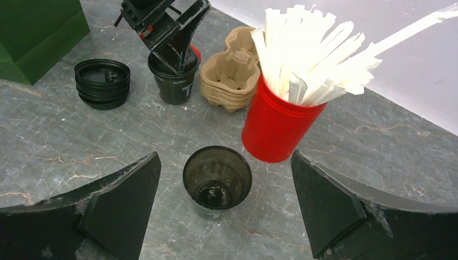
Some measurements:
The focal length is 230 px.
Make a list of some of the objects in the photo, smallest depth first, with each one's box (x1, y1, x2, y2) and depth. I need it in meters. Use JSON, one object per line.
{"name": "white paper-wrapped straw", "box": [353, 3, 458, 59], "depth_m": 0.233}
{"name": "white paper-wrapped straw", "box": [311, 86, 347, 106], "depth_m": 0.264}
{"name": "white paper-wrapped straw", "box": [251, 29, 271, 79], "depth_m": 0.292}
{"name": "white paper-wrapped straw", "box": [265, 8, 280, 49], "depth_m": 0.310}
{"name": "white paper-wrapped straw", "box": [266, 14, 286, 95], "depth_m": 0.319}
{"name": "red plastic cup", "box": [241, 74, 326, 163], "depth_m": 0.357}
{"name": "black plastic cup", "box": [183, 146, 252, 218], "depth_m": 0.384}
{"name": "green paper bag", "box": [0, 0, 90, 85], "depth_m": 0.438}
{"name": "black cup lid", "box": [75, 59, 130, 84], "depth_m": 0.447}
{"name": "brown cardboard cup carrier", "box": [200, 27, 261, 113], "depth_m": 0.489}

